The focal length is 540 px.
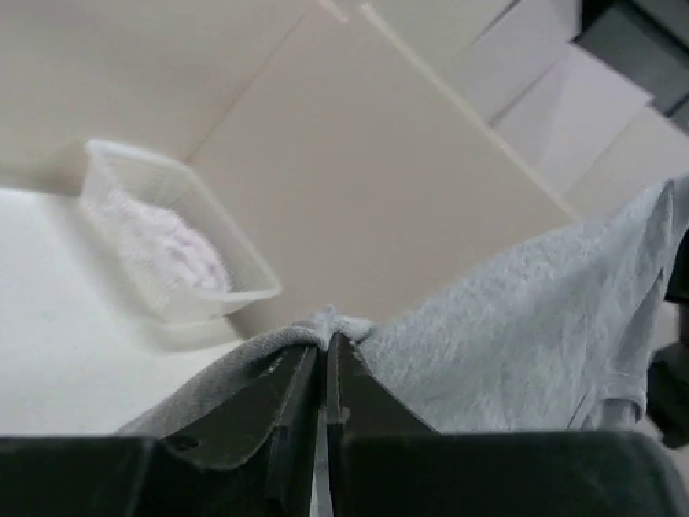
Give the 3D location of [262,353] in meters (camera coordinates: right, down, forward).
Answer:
(-0.020, 0.023, 0.129)

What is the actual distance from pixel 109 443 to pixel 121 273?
864mm

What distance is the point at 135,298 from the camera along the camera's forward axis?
81.4 centimetres

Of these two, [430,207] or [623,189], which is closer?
[430,207]

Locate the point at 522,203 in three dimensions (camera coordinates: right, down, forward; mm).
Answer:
(266, -82, 807)

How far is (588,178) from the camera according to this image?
1.817 metres

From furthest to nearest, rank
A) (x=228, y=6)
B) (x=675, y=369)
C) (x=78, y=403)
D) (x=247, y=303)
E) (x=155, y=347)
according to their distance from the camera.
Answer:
(x=247, y=303)
(x=228, y=6)
(x=155, y=347)
(x=78, y=403)
(x=675, y=369)

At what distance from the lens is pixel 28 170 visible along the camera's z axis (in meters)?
0.828

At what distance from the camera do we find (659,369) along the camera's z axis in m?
0.480

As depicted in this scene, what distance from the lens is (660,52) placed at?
385.9cm

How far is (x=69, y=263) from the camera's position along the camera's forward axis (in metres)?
0.764

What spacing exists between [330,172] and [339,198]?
0.160 ft

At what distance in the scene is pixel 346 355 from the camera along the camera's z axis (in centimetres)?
12.0

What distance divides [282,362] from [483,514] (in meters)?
0.088

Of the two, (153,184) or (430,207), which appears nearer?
(430,207)

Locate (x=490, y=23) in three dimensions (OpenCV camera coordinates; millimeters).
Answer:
(388, -622, 1447)

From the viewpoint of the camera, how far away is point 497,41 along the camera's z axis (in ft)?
5.047

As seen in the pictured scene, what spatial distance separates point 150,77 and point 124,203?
204 mm

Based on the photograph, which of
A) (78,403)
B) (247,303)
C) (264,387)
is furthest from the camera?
(247,303)

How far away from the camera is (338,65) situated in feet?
3.035

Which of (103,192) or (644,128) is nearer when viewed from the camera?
(103,192)

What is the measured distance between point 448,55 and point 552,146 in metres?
0.610

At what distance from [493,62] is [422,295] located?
1.038 meters
